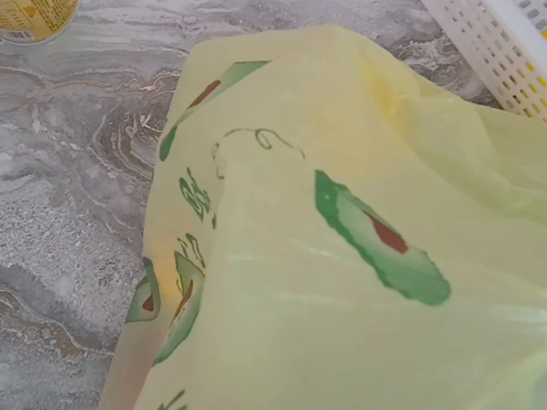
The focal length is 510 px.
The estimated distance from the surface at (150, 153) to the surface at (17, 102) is 0.102 metres.
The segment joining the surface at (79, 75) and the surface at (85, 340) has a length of 0.171 metres.
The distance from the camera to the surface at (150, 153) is 0.348 metres.
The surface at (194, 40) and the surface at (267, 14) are 0.057 metres apart.
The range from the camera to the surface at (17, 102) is 0.345 metres.
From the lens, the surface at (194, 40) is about 0.365 metres away.
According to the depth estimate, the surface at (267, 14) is 0.373 metres from the camera.
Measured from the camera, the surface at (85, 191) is 0.340 metres away.
